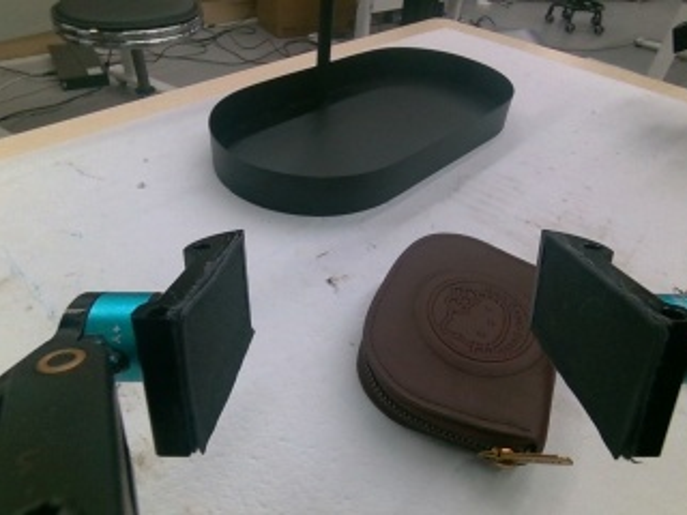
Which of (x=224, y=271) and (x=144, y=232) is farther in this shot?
(x=144, y=232)

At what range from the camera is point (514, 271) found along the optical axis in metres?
0.234

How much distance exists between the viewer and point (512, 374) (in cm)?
19.0

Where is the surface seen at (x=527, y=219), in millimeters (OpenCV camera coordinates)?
(126, -26, 318)

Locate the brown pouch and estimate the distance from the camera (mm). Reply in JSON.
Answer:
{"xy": [458, 340], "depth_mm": 201}

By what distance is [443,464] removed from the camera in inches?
7.34

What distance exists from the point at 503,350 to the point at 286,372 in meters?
0.097

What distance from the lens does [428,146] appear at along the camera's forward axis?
0.328 m

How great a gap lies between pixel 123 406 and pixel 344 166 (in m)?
0.225

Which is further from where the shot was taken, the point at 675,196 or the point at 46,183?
the point at 675,196

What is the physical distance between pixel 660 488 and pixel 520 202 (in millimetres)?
199

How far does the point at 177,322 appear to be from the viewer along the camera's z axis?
2.83 inches

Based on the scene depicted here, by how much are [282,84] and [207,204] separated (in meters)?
0.151

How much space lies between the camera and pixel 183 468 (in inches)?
7.05

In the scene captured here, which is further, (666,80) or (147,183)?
(666,80)

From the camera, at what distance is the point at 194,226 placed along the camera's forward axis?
29.0 centimetres

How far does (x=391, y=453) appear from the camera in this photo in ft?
0.619

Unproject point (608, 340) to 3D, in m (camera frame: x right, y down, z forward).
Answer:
(0.047, 0.015, 0.081)
